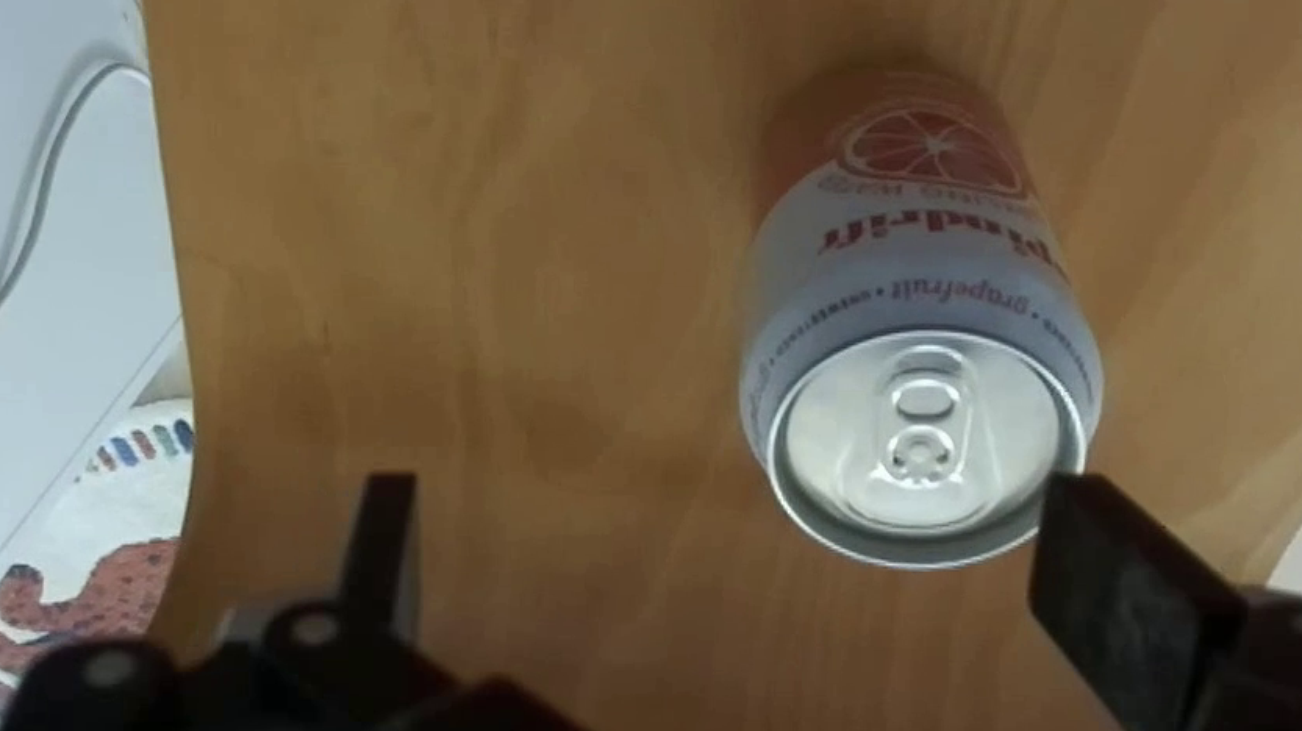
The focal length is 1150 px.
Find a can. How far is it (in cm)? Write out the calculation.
Pixel: (907, 242)
Endpoints: (746, 301), (1092, 337)
Size in pixels = √((1092 − 746)² + (337 − 301)²) = 348 px
Actual size ≈ 6.5 cm
Depth = focal length × actual size / size in pixels = 1150 × 6.5 / 348 = 21.5 cm
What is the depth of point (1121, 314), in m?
0.32
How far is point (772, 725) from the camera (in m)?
0.38
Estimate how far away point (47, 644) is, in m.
1.32
